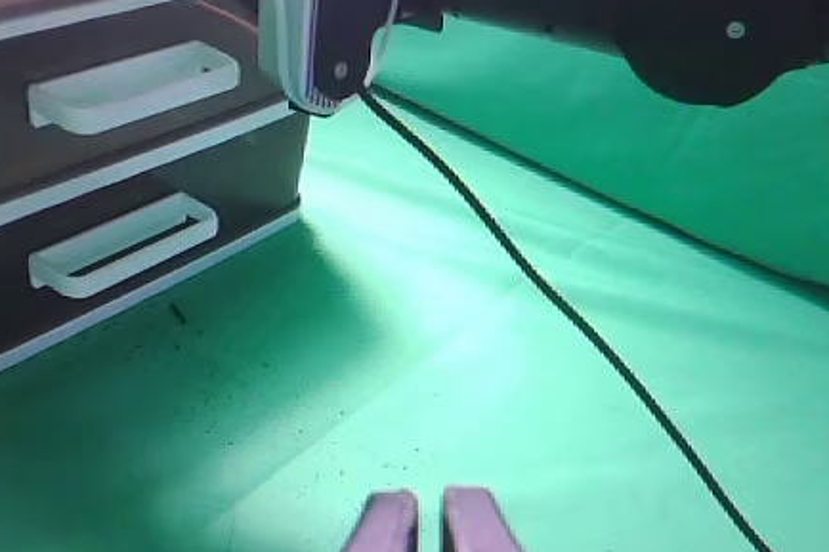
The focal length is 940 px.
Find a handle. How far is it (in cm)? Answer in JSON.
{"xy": [109, 245], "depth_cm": 49.7}
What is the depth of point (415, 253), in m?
0.651
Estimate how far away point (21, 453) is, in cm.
45.8
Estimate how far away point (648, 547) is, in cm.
49.8
